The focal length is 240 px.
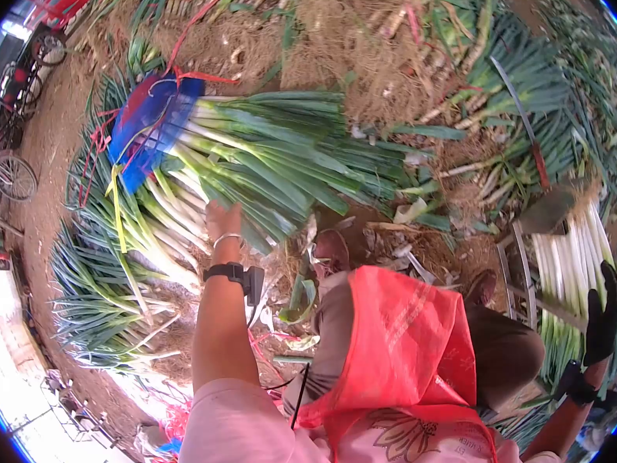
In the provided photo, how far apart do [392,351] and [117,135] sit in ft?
2.921

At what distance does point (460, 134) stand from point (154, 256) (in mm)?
1074

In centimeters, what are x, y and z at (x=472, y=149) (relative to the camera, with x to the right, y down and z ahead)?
(50.3, -24.6, 58.0)

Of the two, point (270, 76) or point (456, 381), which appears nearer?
point (456, 381)

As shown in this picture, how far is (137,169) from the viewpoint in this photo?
24.53 inches

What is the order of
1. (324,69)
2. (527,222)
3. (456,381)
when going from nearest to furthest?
(456,381), (324,69), (527,222)

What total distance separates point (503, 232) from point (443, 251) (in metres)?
0.251

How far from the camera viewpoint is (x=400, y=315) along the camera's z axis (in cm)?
26.7

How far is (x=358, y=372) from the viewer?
6.09 inches

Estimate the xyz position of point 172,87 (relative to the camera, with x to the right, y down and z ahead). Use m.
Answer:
(-0.434, -0.450, 0.568)

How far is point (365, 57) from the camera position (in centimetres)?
43.7

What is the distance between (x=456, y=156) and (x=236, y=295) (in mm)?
674

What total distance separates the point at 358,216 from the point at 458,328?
17.14 inches

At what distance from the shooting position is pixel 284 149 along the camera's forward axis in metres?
0.584

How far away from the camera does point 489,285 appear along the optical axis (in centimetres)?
64.5

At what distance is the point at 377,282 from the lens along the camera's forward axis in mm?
295

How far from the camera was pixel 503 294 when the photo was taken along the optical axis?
65.2 cm

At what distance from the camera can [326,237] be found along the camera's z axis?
0.657 meters

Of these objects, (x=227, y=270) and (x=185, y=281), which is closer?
(x=227, y=270)

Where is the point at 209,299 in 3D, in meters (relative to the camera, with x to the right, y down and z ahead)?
(-0.139, 0.096, 0.308)

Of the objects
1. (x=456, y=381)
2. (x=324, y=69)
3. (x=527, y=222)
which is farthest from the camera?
(x=527, y=222)

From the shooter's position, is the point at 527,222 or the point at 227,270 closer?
the point at 227,270

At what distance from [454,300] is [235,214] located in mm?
416
